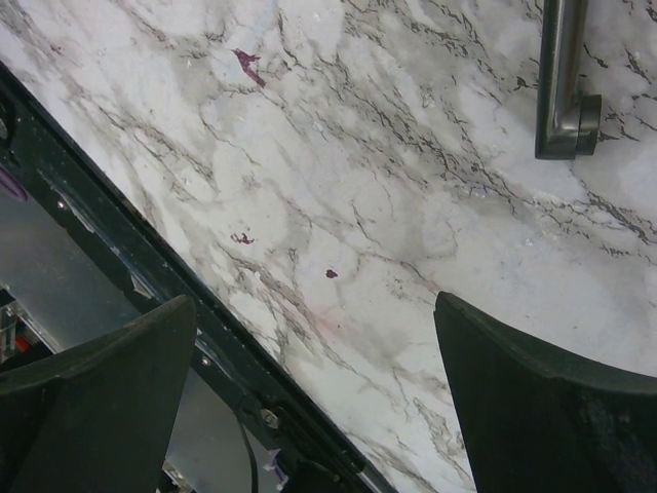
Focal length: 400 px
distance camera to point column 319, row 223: 11 inches.
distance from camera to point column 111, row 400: 4 inches.
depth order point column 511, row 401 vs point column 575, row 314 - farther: Point column 575, row 314.
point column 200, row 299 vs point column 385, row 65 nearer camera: Point column 385, row 65.
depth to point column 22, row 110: 16 inches.
